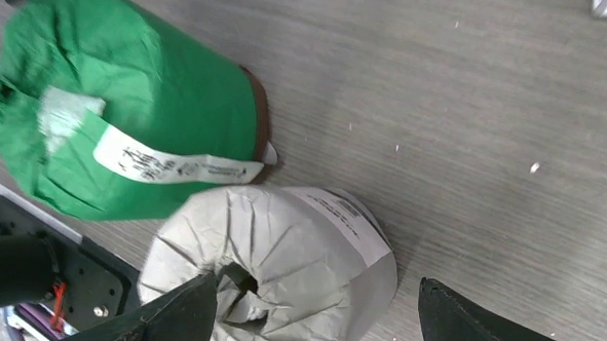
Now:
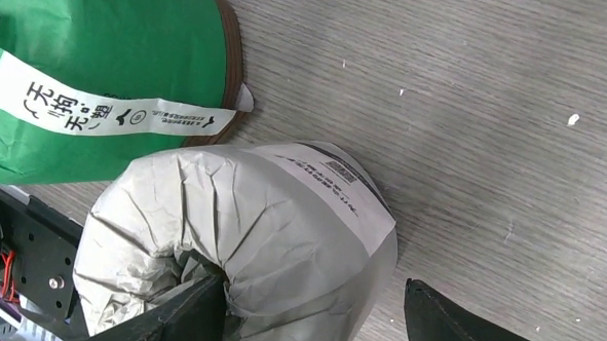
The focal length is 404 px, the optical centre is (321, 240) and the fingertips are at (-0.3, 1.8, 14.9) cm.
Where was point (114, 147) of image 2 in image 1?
[173, 192]
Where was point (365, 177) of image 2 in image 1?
[368, 214]
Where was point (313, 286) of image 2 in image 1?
[325, 284]
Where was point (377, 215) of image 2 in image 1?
[375, 241]
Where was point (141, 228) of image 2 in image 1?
[193, 245]
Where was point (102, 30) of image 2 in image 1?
[171, 107]
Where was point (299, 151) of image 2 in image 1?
[315, 191]
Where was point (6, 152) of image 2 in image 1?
[99, 196]
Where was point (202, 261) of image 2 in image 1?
[235, 275]
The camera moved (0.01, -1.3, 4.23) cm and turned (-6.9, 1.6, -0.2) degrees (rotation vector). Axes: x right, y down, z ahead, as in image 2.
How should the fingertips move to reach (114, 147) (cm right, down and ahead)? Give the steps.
In image 1: (173, 192)
Lens distortion: small
Without the rotation = (173, 192) rotated by (6.9, -1.6, 0.2) degrees = (157, 140)
Parallax in x = 157 - 114 = 43 px
Pixels from centre = 157 - 321 = -164 px
Depth = (focal length * move right - pixels from centre * move ahead) / parallax = (404 * 0.01 - (-164) * 4.23) / 43 = (4.04 - (-693.72)) / 43 = 697.76 / 43 = 16.2 cm
Right of the camera = (x - centre x) * depth / focal length = (114 - 321) * 16.2 / 404 = -8.3 cm
Down from the camera = (y - centre y) * depth / focal length = (147 - 240) * 16.2 / 404 = -3.7 cm
Offset = (right, down, depth) - fingertips = (-8.3, -3.7, 16.2) - (-0.3, 1.8, 14.9) = (-8.0, -5.5, 1.3) cm
Is that point where the fingertips would close? no
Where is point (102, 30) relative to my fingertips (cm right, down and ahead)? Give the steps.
In image 1: (171, 107)
Lens distortion: small
Without the rotation = (171, 107) rotated by (6.9, -1.6, 0.2) degrees = (151, 48)
Parallax in x = 151 - 102 = 49 px
Pixels from centre = 151 - 321 = -170 px
Depth = (focal length * move right - pixels from centre * move ahead) / parallax = (404 * 0.01 - (-170) * 4.23) / 49 = (4.04 - (-719.1)) / 49 = 723.14 / 49 = 14.8 cm
Right of the camera: about -8.2 cm
Down from the camera: about -7.8 cm
Offset = (right, down, depth) - fingertips = (-8.2, -7.8, 14.8) - (-0.3, 1.8, 14.9) = (-7.9, -9.6, -0.1) cm
Is that point where the fingertips would close? no
